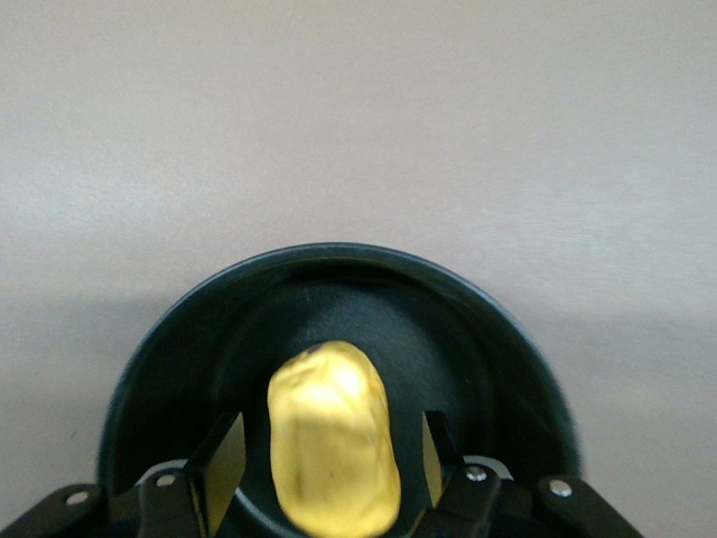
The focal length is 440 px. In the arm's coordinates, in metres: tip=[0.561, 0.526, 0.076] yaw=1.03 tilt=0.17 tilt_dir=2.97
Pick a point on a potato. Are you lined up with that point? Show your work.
Potato: pixel (333, 416)
Spot straight below the gripper: (339, 410)
Gap right in the picture ~ -0.003 m
Gap up in the picture ~ -0.002 m
Picture right, in the arm's axes = (cos(yaw), sin(yaw)) = (cos(1.03), sin(1.03)) = (0.515, 0.857)
Picture up, in the arm's axes = (-sin(yaw), cos(yaw)) = (-0.857, 0.515)
Move = gap right * picture right + gap up * picture up = -0.003 * (0.515, 0.857) + (-0.002) * (-0.857, 0.515) = (0.000, -0.004) m
Goal = tip + move = (0.561, 0.526) + (0.000, -0.004) = (0.561, 0.522) m
Length of the move = sqrt(0.000**2 + (-0.004)**2) = 0.004 m
Lined up (within 0.02 m)? 0.004 < 0.02, so yes
